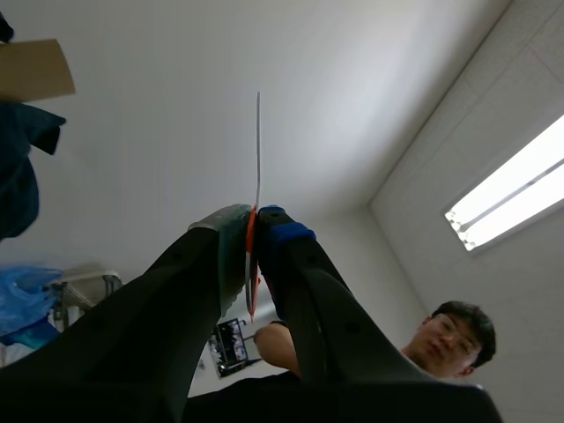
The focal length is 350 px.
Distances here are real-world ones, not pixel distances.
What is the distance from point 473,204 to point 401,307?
3.434 ft

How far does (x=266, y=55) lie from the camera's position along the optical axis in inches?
44.72

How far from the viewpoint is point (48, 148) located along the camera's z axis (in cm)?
58.0

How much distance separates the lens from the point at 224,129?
1359mm

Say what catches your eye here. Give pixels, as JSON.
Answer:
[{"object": "thin strip", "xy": [257, 150]}]

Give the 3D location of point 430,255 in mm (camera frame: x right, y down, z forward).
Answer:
(939, 299, 2254)

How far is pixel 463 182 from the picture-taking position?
1822 millimetres

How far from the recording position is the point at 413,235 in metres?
2.36

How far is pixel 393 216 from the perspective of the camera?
8.202ft

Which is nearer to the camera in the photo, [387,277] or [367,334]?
[367,334]

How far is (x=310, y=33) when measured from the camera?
1.12 meters

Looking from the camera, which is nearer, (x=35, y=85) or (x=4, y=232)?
(x=35, y=85)

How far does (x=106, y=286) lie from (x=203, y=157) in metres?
1.01

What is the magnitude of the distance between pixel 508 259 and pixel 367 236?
1084 mm

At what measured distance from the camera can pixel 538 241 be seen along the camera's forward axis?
1536mm

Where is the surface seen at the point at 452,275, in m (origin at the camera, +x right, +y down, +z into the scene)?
(1.025, 0.409, 2.126)

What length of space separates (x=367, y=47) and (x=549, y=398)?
194.9 centimetres

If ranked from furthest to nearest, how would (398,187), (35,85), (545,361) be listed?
(398,187) > (545,361) > (35,85)
